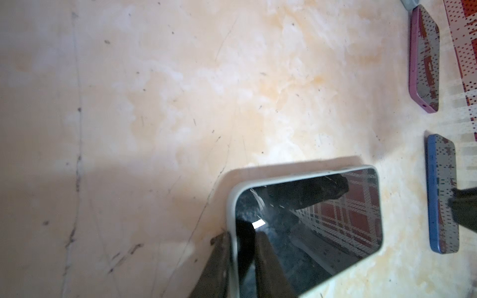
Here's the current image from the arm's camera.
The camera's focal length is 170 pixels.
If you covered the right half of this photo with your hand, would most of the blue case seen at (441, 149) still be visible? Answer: no
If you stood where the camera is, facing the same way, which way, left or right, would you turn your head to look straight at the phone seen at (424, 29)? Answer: right
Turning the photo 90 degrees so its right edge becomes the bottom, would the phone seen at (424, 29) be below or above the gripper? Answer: below
